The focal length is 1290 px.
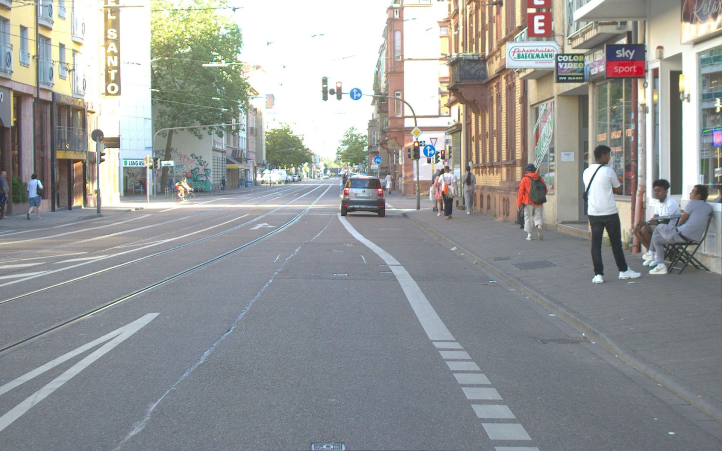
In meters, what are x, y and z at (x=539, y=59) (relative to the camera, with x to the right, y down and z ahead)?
(4.12, -3.63, 29.26)

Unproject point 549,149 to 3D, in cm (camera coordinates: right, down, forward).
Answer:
(501, -187, 3377)

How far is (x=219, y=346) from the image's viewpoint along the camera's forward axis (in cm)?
1170

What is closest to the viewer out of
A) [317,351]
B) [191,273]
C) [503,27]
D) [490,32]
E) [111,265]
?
[317,351]

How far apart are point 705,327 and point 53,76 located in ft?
151

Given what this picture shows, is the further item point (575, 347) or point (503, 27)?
point (503, 27)

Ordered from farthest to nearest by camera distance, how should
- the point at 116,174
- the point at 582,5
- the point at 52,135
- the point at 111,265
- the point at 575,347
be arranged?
the point at 116,174 > the point at 52,135 > the point at 582,5 > the point at 111,265 > the point at 575,347

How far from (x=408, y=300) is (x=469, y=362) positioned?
5273 millimetres

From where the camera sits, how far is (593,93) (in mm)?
30471

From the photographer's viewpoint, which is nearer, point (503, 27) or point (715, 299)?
point (715, 299)

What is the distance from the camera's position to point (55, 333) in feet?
42.2

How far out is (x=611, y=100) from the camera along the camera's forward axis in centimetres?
2599

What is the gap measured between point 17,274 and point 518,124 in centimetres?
2116

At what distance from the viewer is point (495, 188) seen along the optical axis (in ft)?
150

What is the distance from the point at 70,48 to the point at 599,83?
37.6 metres

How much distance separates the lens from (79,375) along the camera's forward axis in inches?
394

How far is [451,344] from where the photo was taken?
1213 cm

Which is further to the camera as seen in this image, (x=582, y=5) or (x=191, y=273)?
(x=582, y=5)

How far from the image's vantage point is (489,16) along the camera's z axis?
4864cm

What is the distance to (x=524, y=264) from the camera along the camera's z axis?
21526 millimetres

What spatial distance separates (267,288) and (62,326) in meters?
4.50

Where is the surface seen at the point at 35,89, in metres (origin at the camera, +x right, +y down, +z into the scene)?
(-13.37, -5.41, 53.21)

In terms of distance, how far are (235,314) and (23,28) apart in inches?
1530
